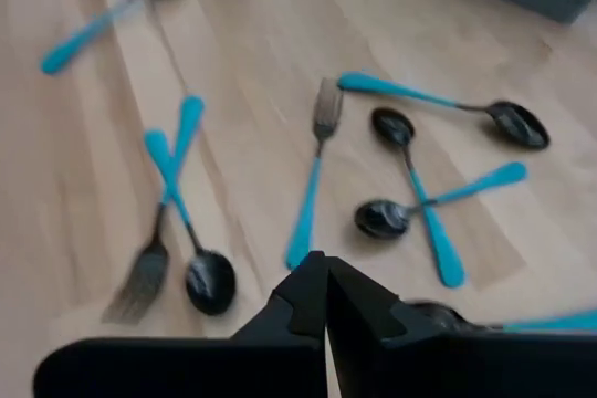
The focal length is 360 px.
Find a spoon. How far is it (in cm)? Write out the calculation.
Location: (520, 127)
Edges: (353, 71), (547, 134)
Size in the image = √((547 - 353)² + (134 - 71)²) = 204 px
Actual size ≈ 18.3 cm
Distance from the camera = focal length · actual size / size in the image = 360 · 18.3 / 204 = 32.3 cm
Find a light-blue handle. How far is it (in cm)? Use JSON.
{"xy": [302, 238], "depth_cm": 26.8}
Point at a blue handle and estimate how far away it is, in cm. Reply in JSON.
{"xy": [451, 272], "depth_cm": 25.9}
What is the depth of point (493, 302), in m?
0.25
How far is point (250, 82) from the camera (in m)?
0.34
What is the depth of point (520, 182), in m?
0.30
